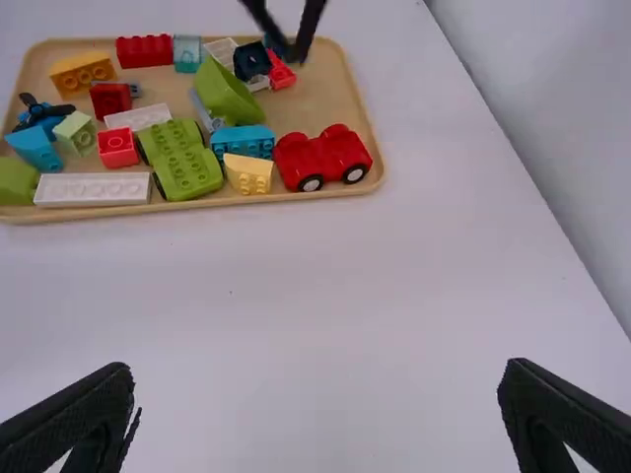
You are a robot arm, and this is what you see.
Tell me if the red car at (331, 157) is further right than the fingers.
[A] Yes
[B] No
A

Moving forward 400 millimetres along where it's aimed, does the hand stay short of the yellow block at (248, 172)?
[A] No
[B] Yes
A

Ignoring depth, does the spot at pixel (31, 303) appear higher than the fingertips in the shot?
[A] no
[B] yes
B

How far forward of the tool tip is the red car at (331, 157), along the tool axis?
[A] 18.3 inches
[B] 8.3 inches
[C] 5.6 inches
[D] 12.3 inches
D

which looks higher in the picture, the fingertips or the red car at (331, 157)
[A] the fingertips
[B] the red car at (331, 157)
B

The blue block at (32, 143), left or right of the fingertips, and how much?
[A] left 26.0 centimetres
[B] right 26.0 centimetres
A

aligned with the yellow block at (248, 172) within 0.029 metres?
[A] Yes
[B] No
B

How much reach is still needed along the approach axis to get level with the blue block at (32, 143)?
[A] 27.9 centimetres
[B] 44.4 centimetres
A

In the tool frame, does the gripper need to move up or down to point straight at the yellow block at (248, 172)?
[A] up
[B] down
B

